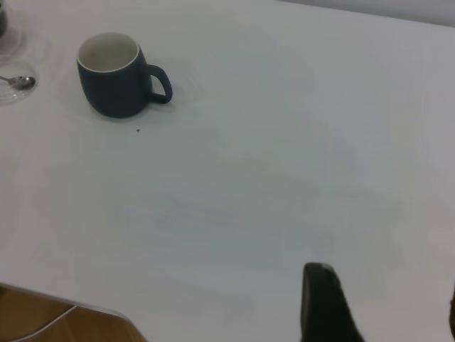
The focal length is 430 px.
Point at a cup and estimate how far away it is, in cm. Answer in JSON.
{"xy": [114, 69], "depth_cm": 55.8}
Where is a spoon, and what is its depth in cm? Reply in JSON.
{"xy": [23, 82], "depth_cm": 64.0}
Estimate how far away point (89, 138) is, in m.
0.584
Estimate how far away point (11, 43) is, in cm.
68.3
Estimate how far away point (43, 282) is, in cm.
48.0
